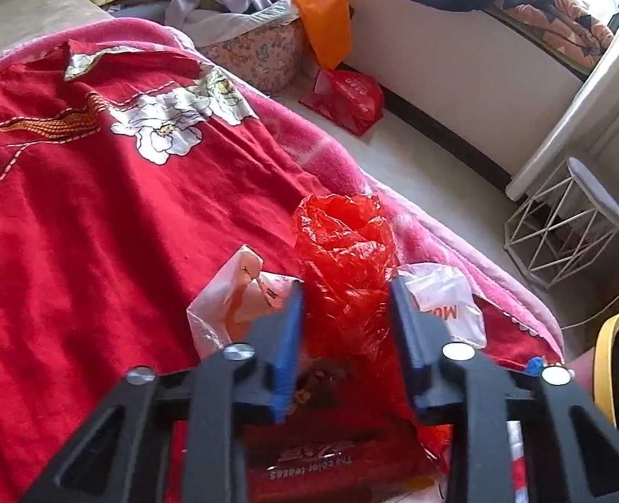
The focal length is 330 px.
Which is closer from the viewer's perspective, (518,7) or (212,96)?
(212,96)

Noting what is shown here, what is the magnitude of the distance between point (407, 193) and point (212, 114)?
96.1cm

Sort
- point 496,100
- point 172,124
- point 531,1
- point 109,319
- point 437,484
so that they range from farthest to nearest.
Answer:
point 496,100
point 531,1
point 172,124
point 109,319
point 437,484

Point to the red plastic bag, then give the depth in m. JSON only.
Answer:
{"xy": [344, 247], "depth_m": 0.120}

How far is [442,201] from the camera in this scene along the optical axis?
3.766 feet

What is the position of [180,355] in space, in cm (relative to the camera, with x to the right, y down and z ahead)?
(-7.2, 5.9, 16.6)

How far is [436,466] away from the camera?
136 mm

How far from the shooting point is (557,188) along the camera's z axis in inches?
34.49

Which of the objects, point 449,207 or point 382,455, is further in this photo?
point 449,207

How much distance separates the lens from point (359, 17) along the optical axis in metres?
1.200

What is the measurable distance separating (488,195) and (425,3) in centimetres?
86.7

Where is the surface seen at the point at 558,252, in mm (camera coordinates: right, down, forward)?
(1049, 37, 1109)

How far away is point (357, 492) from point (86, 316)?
0.556ft

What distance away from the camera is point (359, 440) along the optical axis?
14.6 centimetres

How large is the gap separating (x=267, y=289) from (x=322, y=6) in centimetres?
125.6

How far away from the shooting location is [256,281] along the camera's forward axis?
5.37 inches

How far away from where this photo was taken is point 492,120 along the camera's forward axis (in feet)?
3.781

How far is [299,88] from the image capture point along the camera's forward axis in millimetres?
1307
